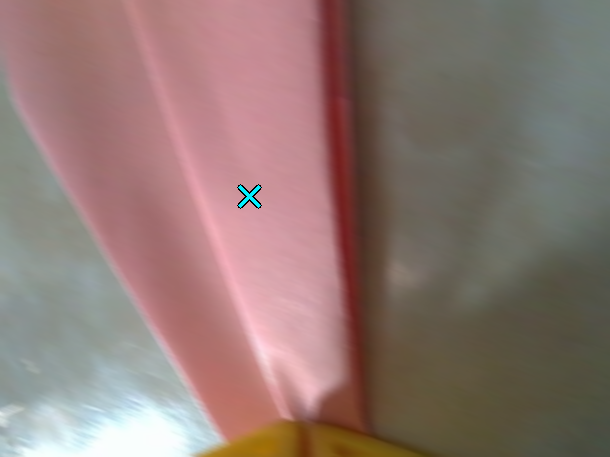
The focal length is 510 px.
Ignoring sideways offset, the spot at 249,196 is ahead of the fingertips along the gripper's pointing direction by 0.8 centimeters.
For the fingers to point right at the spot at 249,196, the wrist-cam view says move up.
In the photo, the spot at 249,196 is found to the left of the gripper.
